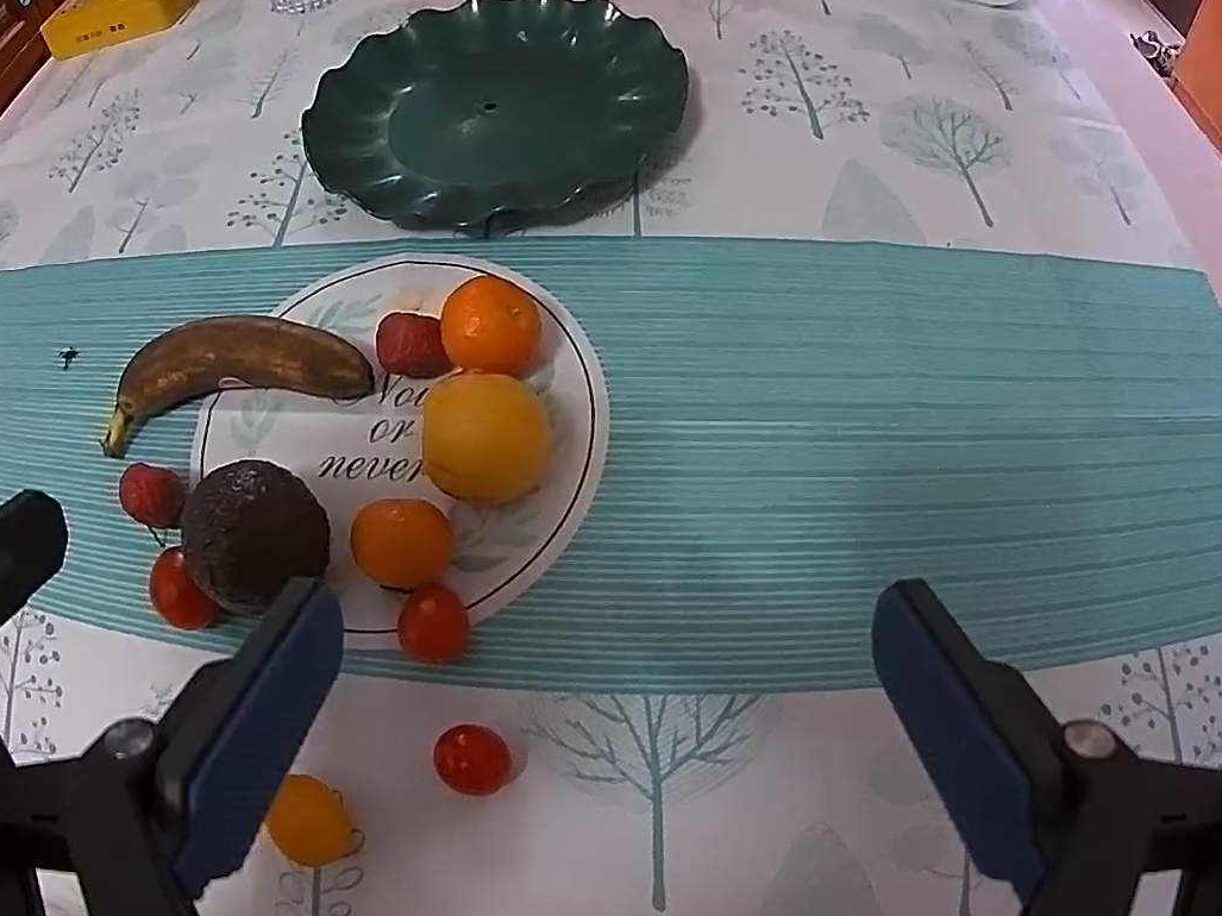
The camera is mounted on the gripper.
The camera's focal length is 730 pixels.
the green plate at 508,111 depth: 43.3cm.
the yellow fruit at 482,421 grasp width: 5.0cm.
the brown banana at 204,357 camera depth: 31.1cm.
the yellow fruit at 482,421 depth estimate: 26.9cm.
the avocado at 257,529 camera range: 24.6cm.
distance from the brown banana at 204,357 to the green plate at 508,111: 23.9cm.
